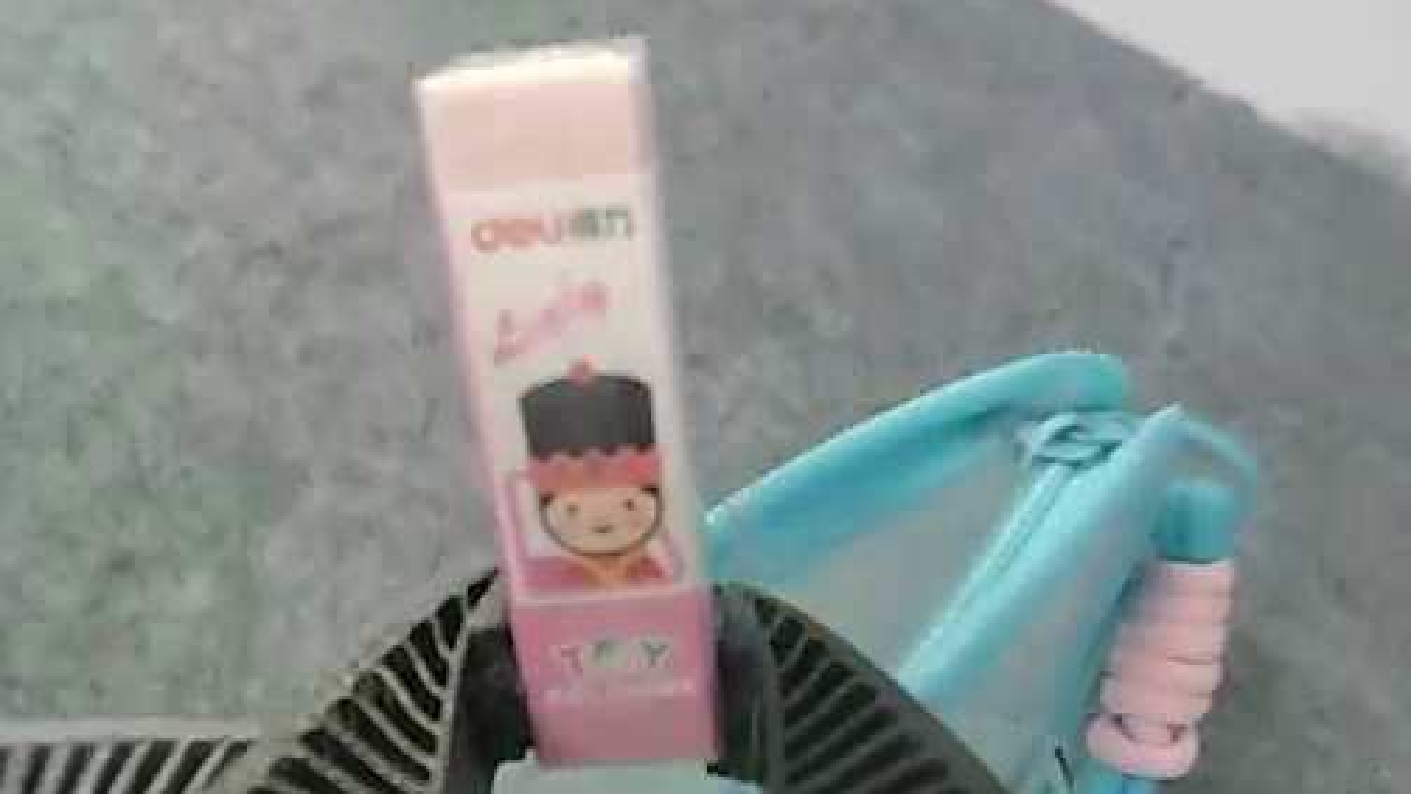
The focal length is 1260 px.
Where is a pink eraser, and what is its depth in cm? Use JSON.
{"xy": [539, 136], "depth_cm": 10.2}
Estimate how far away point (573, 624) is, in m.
0.115
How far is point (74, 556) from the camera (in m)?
0.274
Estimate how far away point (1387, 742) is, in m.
0.258
